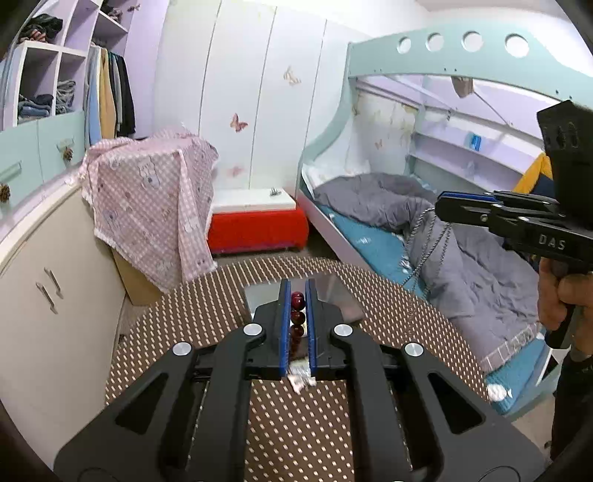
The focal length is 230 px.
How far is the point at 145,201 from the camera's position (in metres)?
0.785

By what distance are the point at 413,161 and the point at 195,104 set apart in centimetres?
202.4

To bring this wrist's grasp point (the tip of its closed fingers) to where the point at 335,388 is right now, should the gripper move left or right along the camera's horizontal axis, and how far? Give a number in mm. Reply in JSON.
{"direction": "right", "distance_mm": 49}

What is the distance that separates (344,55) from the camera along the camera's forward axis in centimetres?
138.3

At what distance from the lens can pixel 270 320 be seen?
8.9 cm

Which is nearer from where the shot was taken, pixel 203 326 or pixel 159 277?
pixel 203 326

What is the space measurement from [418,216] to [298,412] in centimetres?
110.4

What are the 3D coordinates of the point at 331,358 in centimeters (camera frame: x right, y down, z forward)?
(1.1, 4.4, 6.8)

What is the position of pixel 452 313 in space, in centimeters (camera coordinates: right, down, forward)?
(52.9, 28.7, 61.6)

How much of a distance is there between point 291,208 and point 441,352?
1327 millimetres

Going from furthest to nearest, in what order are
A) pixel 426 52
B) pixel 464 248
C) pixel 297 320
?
1. pixel 464 248
2. pixel 426 52
3. pixel 297 320

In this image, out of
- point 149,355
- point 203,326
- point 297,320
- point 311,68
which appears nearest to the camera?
point 297,320

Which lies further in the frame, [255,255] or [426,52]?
[255,255]

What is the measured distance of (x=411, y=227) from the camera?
1144 millimetres

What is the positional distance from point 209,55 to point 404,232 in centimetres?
168.4

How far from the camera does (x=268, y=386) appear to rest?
0.233 m

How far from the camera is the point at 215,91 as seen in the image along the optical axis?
4.132 feet

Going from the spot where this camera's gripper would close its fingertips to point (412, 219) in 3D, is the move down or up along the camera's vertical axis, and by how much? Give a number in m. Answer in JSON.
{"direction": "up", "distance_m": 0.090}

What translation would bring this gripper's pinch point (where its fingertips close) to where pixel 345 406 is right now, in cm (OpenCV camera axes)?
(5.8, 18.2, 8.3)

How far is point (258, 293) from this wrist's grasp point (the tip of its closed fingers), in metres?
0.177

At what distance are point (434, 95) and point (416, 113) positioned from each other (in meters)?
0.524

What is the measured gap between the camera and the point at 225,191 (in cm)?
159.2

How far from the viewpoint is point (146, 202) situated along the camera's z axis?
0.787 meters

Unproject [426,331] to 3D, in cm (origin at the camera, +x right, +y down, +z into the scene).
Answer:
(22.6, 17.8, 32.7)

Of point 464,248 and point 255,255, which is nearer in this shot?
point 464,248

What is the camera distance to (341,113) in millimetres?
1618

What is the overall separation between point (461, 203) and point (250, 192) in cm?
158.0
